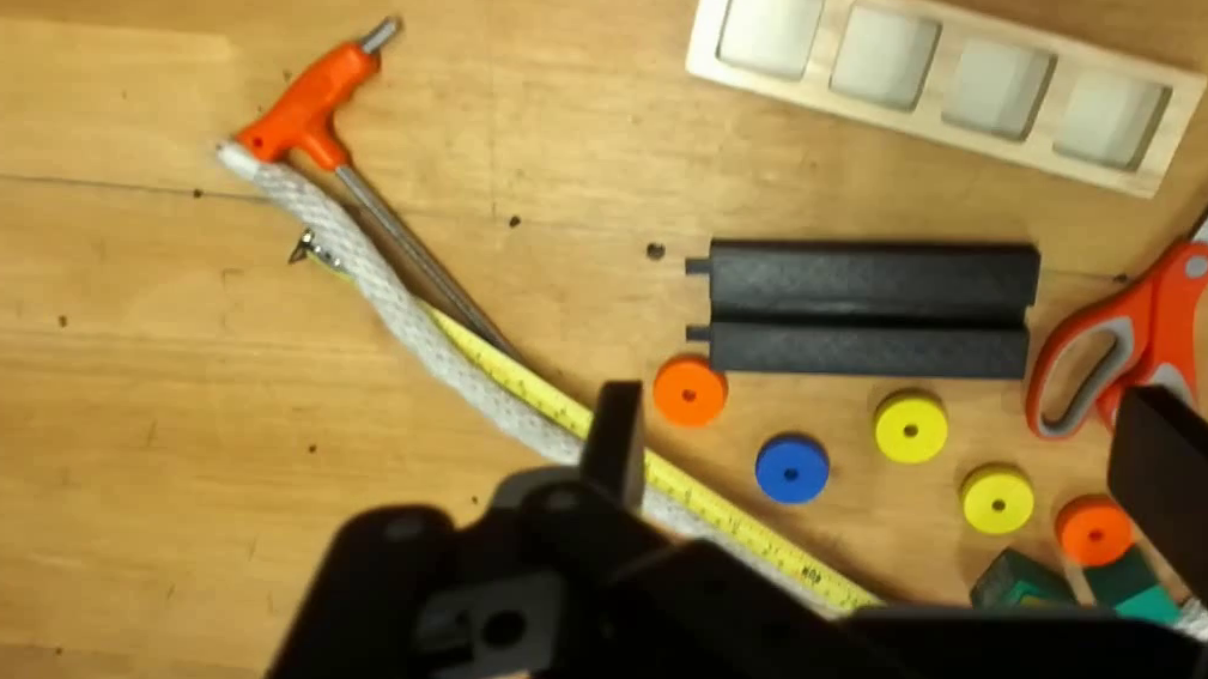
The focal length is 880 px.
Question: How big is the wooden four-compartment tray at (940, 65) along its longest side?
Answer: 22.1 cm

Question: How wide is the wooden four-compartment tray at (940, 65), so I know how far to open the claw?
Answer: 5.6 cm

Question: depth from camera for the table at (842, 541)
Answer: 48.4 cm

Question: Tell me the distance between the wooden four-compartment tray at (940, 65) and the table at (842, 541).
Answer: 25.8 cm

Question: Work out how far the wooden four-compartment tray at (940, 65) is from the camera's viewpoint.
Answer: 38.5 cm

